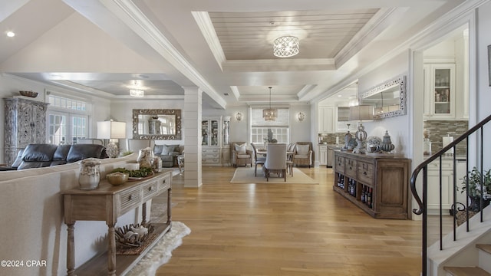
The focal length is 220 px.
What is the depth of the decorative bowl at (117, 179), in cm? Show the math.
Edges: (107, 179), (128, 175)
Actual size: about 17.5 cm
Apparent size = sqrt((128 - 107)^2 + (179 - 175)^2) = 21 px
Depth = focal length * actual size / apparent size = 220 * 17.5 / 21 = 183.3 cm
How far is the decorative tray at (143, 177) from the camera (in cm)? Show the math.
Edges: (128, 178), (155, 174)
Actual size: about 25.0 cm
Apparent size = sqrt((155 - 128)^2 + (178 - 174)^2) = 27 px
Depth = focal length * actual size / apparent size = 220 * 25.0 / 27 = 203.7 cm
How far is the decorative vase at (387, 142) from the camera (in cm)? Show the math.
Edges: (386, 130), (386, 152)
Actual size: about 34.3 cm
Apparent size = 152 - 130 = 22 px
Depth = focal length * actual size / apparent size = 220 * 34.3 / 22 = 343.0 cm
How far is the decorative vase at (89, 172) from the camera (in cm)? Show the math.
Edges: (89, 158), (89, 190)
Actual size: about 23.2 cm
Apparent size = 190 - 158 = 32 px
Depth = focal length * actual size / apparent size = 220 * 23.2 / 32 = 159.5 cm
